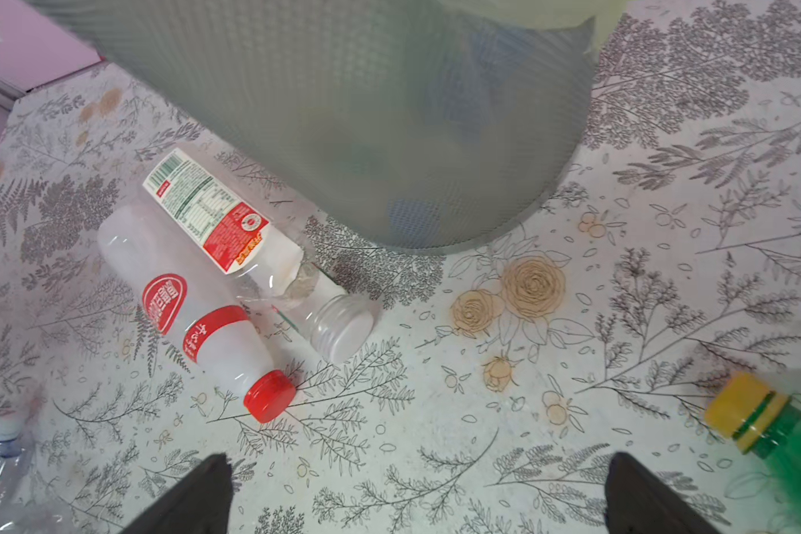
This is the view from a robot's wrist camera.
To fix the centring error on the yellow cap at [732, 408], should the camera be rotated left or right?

Right

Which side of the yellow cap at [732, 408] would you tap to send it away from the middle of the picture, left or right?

Left

